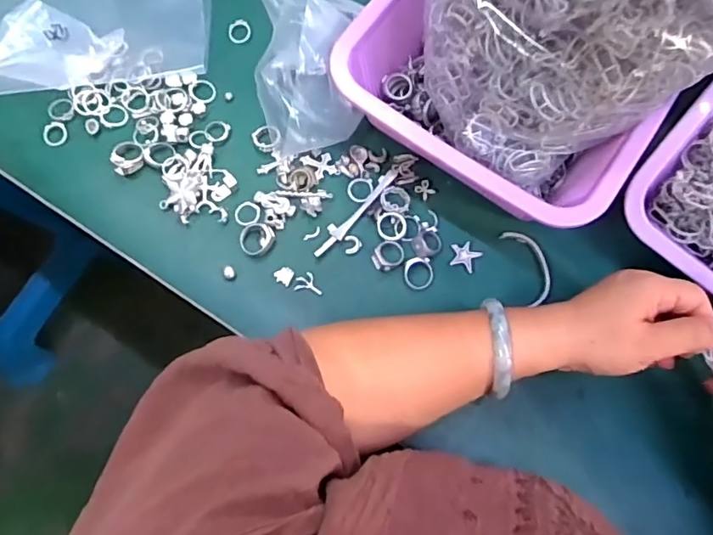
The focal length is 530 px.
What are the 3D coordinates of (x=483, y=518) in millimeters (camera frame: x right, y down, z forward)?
(61, 120, 251)

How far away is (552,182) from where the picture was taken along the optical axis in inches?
16.88

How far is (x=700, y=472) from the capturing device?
1.264 feet

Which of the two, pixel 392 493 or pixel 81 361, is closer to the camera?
pixel 392 493

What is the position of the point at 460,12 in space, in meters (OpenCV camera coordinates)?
(0.067, -0.166, 0.342)

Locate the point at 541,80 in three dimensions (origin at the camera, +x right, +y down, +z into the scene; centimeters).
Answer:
(11.5, -11.6, 32.7)

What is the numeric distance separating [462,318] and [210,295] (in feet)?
0.628

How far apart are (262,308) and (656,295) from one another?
0.274m

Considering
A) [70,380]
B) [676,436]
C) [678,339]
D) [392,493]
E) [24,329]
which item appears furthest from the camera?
[70,380]

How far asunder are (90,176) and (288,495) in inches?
13.23

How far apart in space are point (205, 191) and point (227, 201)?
0.063 ft

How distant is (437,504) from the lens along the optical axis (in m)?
0.258

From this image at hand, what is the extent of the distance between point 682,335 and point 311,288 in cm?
25.5

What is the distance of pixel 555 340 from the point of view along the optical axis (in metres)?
0.339

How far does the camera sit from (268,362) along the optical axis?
306 mm

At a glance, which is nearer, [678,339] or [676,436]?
[678,339]

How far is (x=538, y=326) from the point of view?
0.346 meters

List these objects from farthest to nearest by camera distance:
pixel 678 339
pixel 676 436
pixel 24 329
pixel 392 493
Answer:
1. pixel 24 329
2. pixel 676 436
3. pixel 678 339
4. pixel 392 493

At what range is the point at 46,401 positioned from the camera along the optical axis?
3.516ft

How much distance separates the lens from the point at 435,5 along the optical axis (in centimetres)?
36.1

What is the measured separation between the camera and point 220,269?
0.413 metres

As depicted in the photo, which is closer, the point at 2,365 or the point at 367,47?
the point at 367,47

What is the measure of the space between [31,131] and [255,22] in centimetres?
21.5
